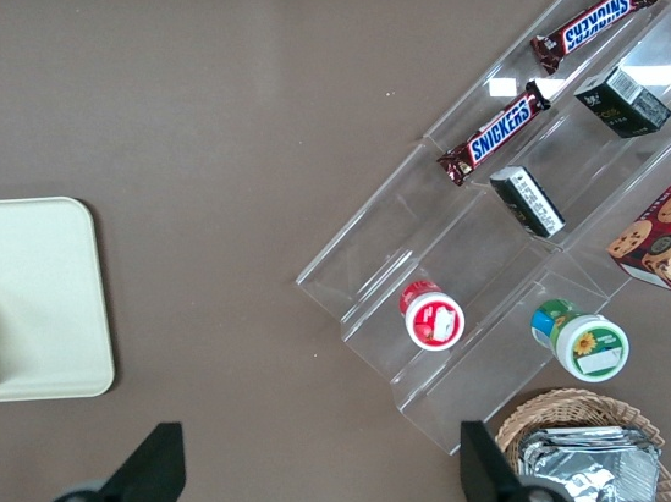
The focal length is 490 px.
[INFO] point (x=501, y=281) range from camera: 595 millimeters
[INFO] point (x=572, y=145) depth from viewpoint: 567 millimeters
[INFO] measured depth of point (x=133, y=407): 656 millimeters
